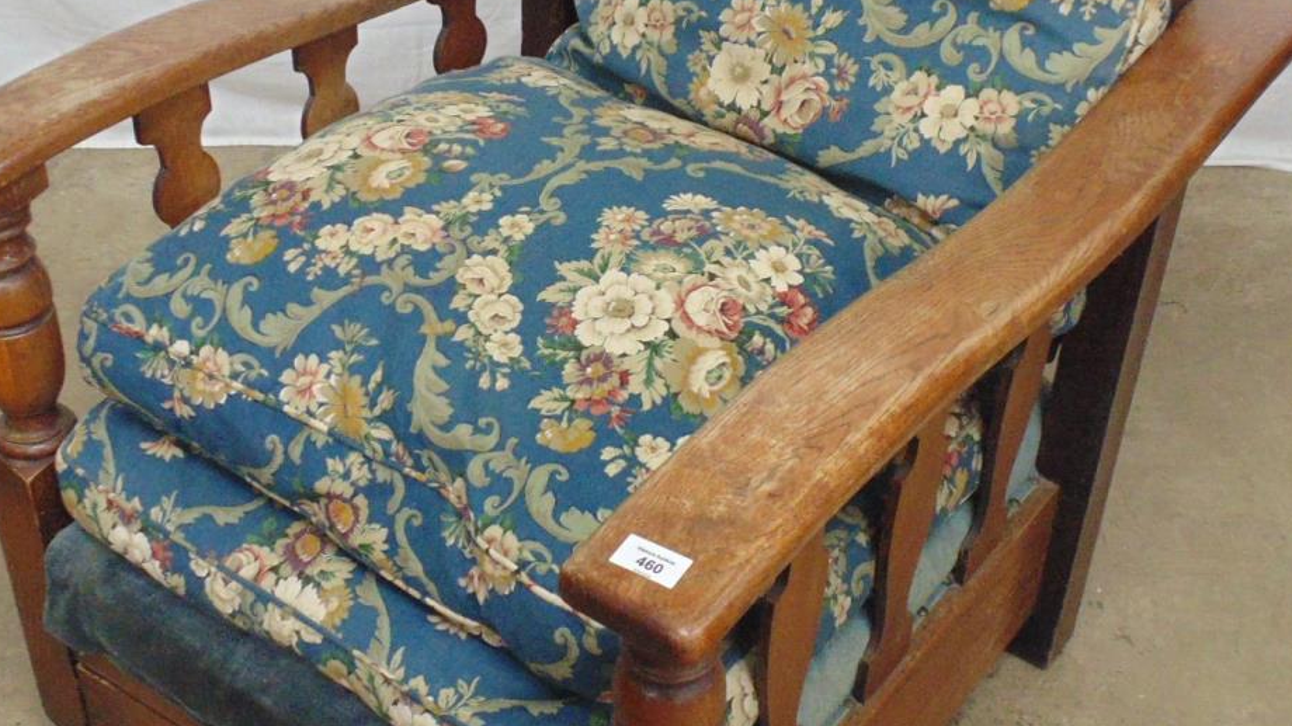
- I'd like the distance from the camera to the floral seat cushion at (402,629). Use m. Reply in plain English.
- Depth: 1.64 metres.
- I want to know how far the chair armrest at (945,316) is from the floral seat cushion at (402,629). Use m. Reply in plain English.
- It's about 0.42 metres.
